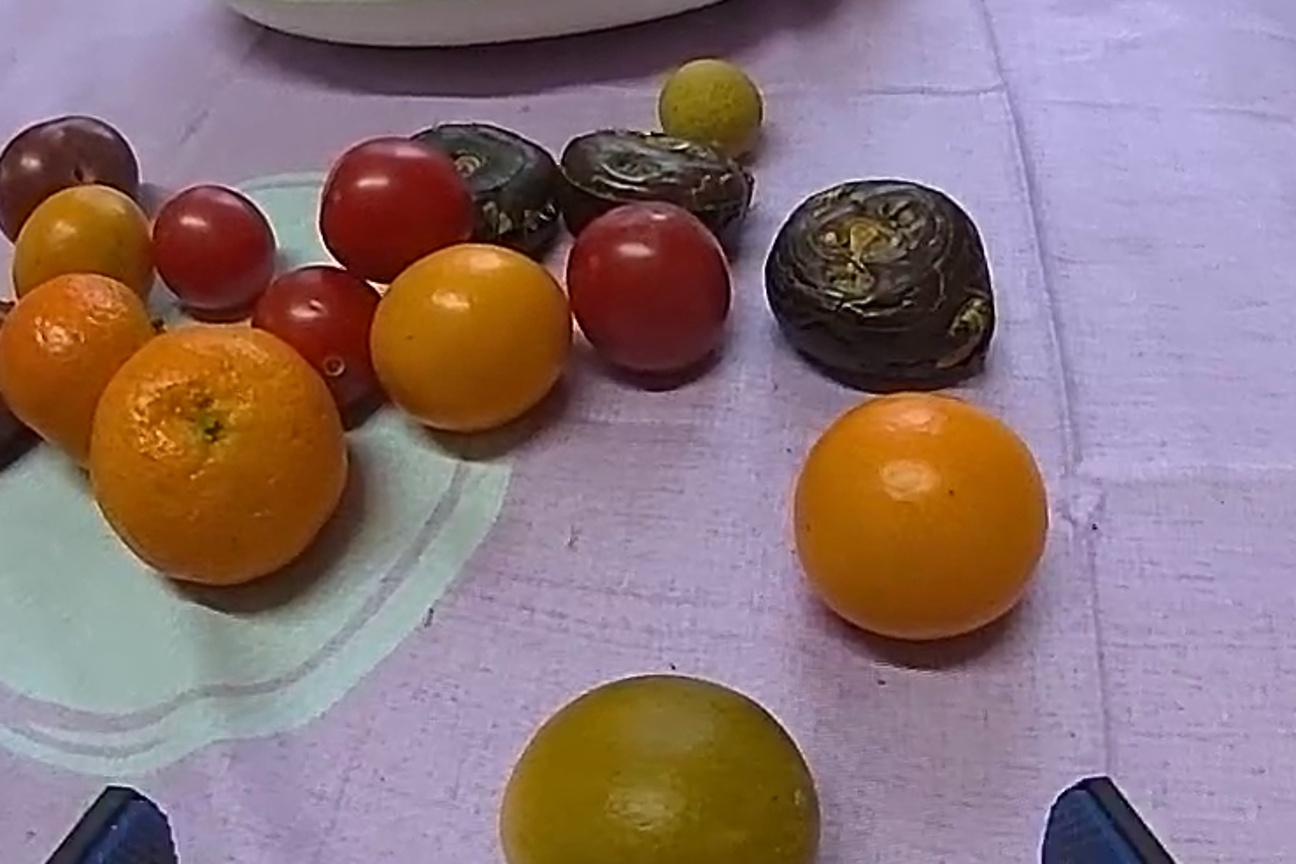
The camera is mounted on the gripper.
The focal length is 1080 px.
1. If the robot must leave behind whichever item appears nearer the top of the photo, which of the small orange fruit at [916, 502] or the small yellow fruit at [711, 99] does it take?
the small orange fruit
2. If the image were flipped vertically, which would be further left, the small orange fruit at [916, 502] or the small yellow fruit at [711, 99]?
the small yellow fruit
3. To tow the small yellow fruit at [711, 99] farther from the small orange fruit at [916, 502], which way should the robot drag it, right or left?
left
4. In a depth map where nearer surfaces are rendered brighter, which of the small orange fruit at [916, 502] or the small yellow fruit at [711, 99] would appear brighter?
the small orange fruit
